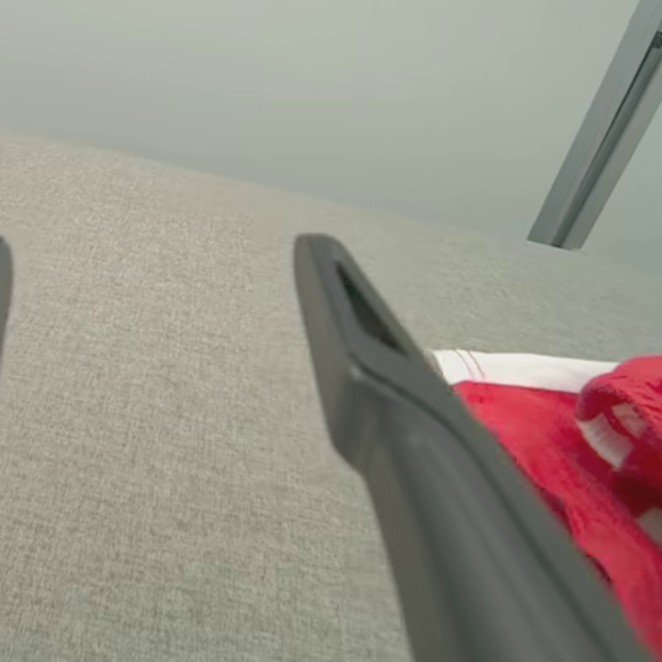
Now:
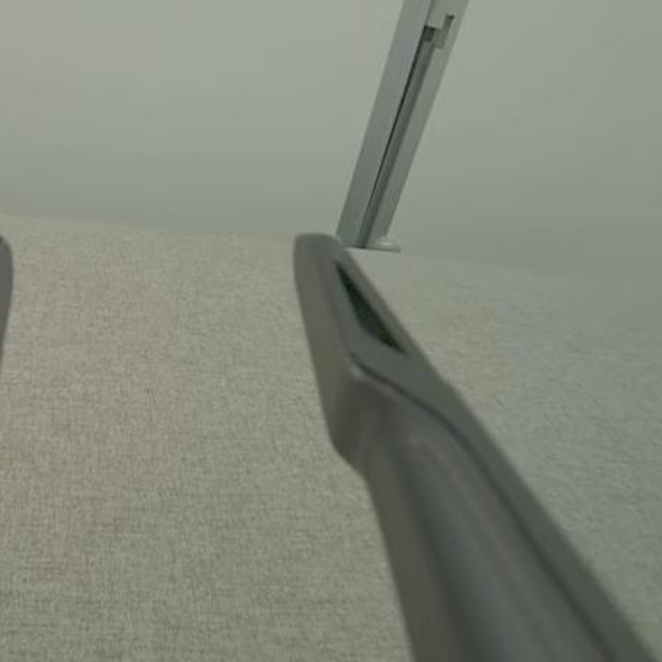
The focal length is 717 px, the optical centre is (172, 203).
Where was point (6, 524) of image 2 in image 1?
[279, 435]
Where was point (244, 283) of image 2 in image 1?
[468, 263]
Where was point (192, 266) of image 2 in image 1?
[413, 241]
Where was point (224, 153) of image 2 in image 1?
[421, 142]
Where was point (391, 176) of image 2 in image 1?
[595, 184]
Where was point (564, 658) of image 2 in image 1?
on the gripper
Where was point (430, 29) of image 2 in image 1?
out of view
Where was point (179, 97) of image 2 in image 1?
[383, 82]
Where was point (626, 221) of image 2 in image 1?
out of view
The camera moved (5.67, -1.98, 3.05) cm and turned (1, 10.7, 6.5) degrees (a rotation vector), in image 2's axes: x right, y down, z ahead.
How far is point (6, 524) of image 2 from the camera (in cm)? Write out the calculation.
Same point in image 1: (279, 435)
Lens distortion: small
Corrected for the turn = (279, 435) rotated by (-1, -10.7, -6.5) degrees = (171, 440)
Disparity in x = 171 - 6 = 165 px
Pixels from centre = 171 - 172 = -1 px
Depth = (focal length * move right - pixels from centre * move ahead) / disparity = (717 * 5.67 - (-1) * 3.05) / 165 = (4065.39 - (-3.05)) / 165 = 4068.44 / 165 = 24.7 cm
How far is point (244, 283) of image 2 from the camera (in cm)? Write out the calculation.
Same point in image 1: (468, 263)
Lens distortion: small
Corrected for the turn = (468, 263) rotated by (-1, -10.7, -6.5) degrees = (327, 247)
Disparity in x = 327 - 244 = 83 px
Pixels from centre = 327 - 172 = 155 px
Depth = (focal length * move right - pixels from centre * move ahead) / disparity = (717 * 5.67 - 155 * 3.05) / 83 = (4065.39 - 472.75) / 83 = 3592.64 / 83 = 43.3 cm
